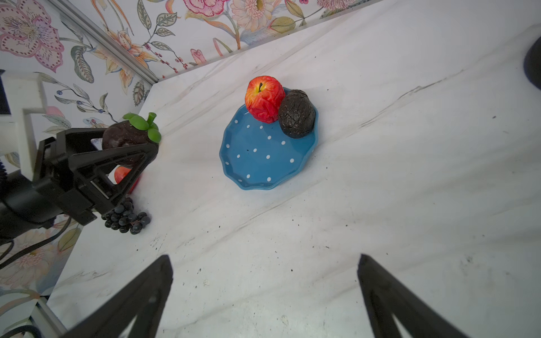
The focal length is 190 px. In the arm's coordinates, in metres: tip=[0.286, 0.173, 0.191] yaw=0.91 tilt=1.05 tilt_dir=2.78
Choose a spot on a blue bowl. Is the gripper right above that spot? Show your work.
Blue bowl: at (262, 156)
Spot straight below the gripper: (331, 274)
Error right in the picture ~ -0.089 m
Error up in the picture ~ 0.174 m
Picture right, in the arm's axes = (cos(yaw), sin(yaw)) = (cos(0.91), sin(0.91)) = (0.614, 0.790)
Picture up, in the arm's axes = (-sin(yaw), cos(yaw)) = (-0.790, 0.614)
Move = error right * picture right + error up * picture up = -0.089 * (0.614, 0.790) + 0.174 * (-0.790, 0.614) = (-0.192, 0.037) m
New position = tip + move = (0.286, 0.173) + (-0.192, 0.037) = (0.094, 0.210) m
Length of the move = sqrt((-0.192)**2 + 0.037**2) = 0.196 m
Lined up (within 0.02 m)? 0.196 >= 0.02, so no
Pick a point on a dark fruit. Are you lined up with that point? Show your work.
Dark fruit: at (296, 111)
Spot straight below the gripper: (331, 274)
Error right in the picture ~ -0.006 m
Error up in the picture ~ 0.194 m
Picture right, in the arm's axes = (cos(yaw), sin(yaw)) = (cos(0.91), sin(0.91)) = (0.614, 0.790)
Picture up, in the arm's axes = (-sin(yaw), cos(yaw)) = (-0.790, 0.614)
Move = error right * picture right + error up * picture up = -0.006 * (0.614, 0.790) + 0.194 * (-0.790, 0.614) = (-0.157, 0.114) m
New position = tip + move = (0.286, 0.173) + (-0.157, 0.114) = (0.129, 0.287) m
Length of the move = sqrt((-0.157)**2 + 0.114**2) = 0.194 m
Lined up (within 0.02 m)? 0.194 >= 0.02, so no
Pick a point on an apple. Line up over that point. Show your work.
Apple: at (265, 94)
Spot straight below the gripper: (331, 274)
Error right in the picture ~ -0.051 m
Error up in the picture ~ 0.239 m
Picture right, in the arm's axes = (cos(yaw), sin(yaw)) = (cos(0.91), sin(0.91)) = (0.614, 0.790)
Picture up, in the arm's axes = (-sin(yaw), cos(yaw)) = (-0.790, 0.614)
Move = error right * picture right + error up * picture up = -0.051 * (0.614, 0.790) + 0.239 * (-0.790, 0.614) = (-0.220, 0.106) m
New position = tip + move = (0.286, 0.173) + (-0.220, 0.106) = (0.066, 0.279) m
Length of the move = sqrt((-0.220)**2 + 0.106**2) = 0.244 m
Already lined up (within 0.02 m)? 0.244 >= 0.02, so no
